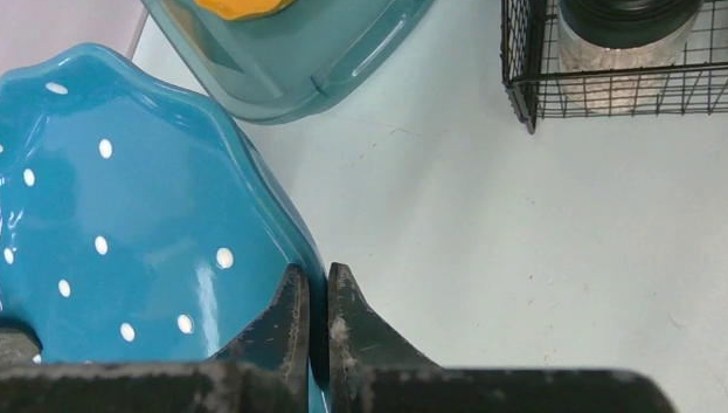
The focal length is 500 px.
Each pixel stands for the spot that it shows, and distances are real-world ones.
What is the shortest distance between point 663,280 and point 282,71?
14.44 inches

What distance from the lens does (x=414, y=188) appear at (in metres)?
0.422

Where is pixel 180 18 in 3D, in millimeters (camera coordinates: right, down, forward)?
(-179, -183, 480)

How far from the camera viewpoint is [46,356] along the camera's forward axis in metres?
0.215

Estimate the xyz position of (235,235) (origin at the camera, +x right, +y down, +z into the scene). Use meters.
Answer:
(-0.042, 0.009, 0.159)

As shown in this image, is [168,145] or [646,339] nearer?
[168,145]

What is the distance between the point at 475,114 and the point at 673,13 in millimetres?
181

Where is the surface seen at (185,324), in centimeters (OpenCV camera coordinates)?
(-6.5, 4.3, 17.7)

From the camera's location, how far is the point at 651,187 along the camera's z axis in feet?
1.157

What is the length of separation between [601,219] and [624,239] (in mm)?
20

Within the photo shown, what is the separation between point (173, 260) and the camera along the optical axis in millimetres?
175

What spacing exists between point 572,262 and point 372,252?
15.3 centimetres

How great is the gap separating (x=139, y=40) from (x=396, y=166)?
0.391 m

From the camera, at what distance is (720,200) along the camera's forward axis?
13.24 inches

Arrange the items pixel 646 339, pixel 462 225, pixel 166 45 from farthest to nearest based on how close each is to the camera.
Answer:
pixel 166 45
pixel 462 225
pixel 646 339

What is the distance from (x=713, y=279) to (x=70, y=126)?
371 mm

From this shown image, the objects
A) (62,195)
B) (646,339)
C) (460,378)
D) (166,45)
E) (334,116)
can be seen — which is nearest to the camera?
(460,378)

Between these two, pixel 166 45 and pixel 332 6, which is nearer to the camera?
pixel 332 6

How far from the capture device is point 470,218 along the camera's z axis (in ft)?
1.309

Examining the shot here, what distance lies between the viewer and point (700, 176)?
343 mm

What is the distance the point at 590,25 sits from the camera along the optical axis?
25.5 cm

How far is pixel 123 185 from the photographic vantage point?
0.181 m

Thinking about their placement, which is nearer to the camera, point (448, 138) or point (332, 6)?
point (448, 138)
